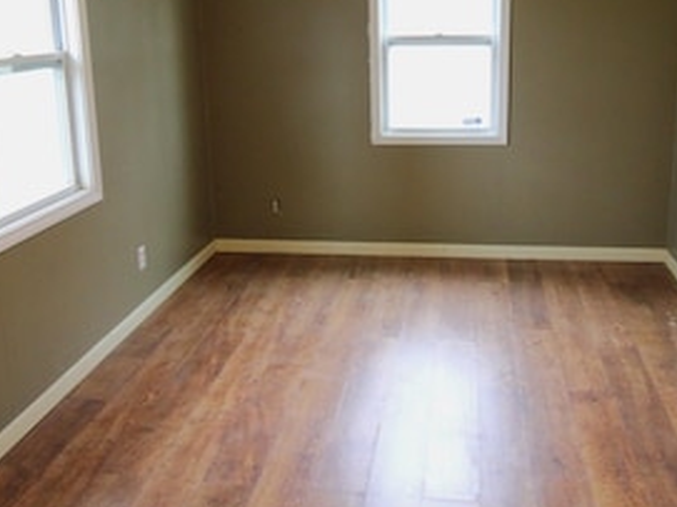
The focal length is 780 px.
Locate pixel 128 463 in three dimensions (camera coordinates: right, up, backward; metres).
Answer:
(-0.76, -0.76, -2.97)

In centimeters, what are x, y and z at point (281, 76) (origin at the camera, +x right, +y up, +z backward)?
(-36, 115, -497)

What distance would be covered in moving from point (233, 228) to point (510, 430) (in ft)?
9.11

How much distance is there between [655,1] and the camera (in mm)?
4461

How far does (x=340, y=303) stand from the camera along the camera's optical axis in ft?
14.5

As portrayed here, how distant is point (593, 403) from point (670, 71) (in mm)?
2363

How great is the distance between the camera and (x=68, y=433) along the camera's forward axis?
10.5 ft

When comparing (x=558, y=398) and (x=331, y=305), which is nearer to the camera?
(x=558, y=398)

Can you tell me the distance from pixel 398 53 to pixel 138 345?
7.78ft

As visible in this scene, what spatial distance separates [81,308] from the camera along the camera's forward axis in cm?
360

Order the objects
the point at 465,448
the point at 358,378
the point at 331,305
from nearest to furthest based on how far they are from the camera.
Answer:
the point at 465,448, the point at 358,378, the point at 331,305

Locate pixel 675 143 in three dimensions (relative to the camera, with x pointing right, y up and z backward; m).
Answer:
(2.07, 0.68, -4.65)

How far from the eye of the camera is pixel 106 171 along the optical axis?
3.79 meters

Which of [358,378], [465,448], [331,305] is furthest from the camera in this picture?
[331,305]

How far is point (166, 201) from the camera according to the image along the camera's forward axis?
14.9ft

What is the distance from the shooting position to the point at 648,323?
403cm

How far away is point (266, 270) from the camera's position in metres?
4.99

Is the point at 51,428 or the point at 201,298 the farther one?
the point at 201,298

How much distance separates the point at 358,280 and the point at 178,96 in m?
1.54

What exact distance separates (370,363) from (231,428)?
79 cm

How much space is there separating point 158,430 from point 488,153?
274 cm

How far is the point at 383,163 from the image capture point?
16.5 ft

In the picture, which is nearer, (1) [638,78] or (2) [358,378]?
(2) [358,378]
